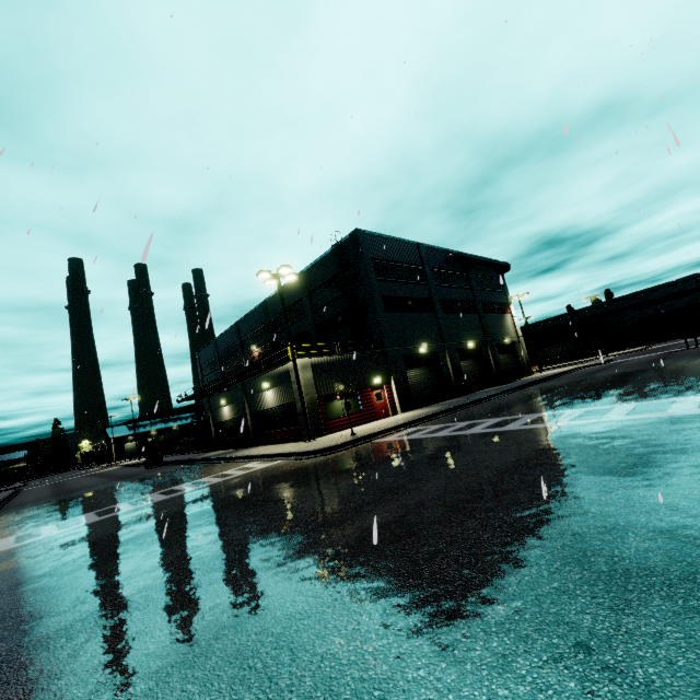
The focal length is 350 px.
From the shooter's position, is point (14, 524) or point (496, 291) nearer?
point (14, 524)

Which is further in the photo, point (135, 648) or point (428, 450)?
point (428, 450)

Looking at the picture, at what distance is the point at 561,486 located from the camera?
209 inches

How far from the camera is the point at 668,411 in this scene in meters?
8.59

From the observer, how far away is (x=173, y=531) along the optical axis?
780 cm

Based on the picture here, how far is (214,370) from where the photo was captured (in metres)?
52.7

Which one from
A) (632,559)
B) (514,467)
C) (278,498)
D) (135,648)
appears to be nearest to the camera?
(632,559)

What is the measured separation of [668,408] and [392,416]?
17584mm

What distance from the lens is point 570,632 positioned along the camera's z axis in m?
2.49

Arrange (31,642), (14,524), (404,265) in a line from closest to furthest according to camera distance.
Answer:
1. (31,642)
2. (14,524)
3. (404,265)

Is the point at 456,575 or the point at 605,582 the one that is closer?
the point at 605,582

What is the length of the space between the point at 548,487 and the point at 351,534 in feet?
10.2

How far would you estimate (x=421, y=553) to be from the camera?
4148 mm

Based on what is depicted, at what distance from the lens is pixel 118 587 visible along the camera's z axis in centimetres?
520

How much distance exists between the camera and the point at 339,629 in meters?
3.10

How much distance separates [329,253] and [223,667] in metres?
30.1

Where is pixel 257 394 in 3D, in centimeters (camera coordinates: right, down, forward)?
(-677, 324, 2562)

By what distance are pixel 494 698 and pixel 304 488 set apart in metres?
7.49

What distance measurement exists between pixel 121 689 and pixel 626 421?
10.4 metres

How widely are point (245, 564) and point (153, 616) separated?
3.98 ft

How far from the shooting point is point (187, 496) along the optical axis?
12.1 metres

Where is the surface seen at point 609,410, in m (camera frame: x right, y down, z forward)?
(7.74, 1.81, 10.43)

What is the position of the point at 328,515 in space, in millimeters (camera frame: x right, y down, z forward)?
(-390, 3031, 6402)
